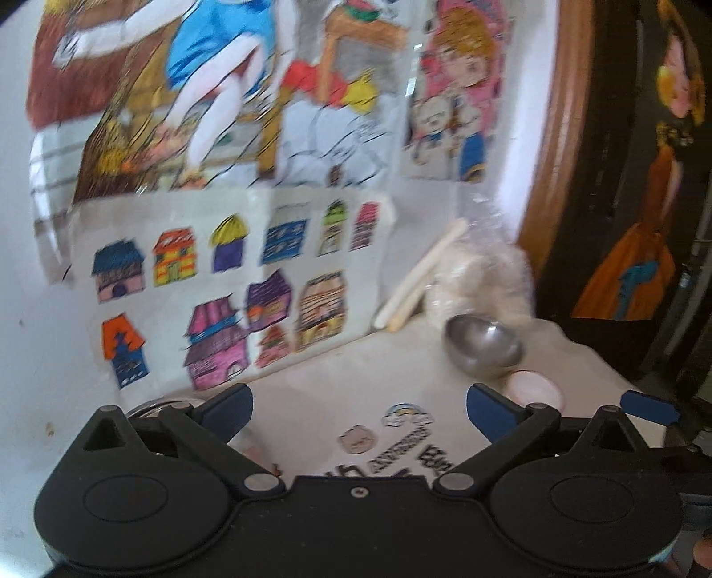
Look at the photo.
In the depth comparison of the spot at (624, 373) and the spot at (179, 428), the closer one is the spot at (179, 428).
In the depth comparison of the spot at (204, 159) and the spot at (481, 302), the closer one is the spot at (204, 159).
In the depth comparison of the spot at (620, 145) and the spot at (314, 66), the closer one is the spot at (314, 66).
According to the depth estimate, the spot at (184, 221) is 24.7 centimeters from the camera.
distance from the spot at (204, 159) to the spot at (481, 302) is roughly 44.0 centimeters
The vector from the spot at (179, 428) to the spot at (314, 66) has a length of 31.5 centimeters.
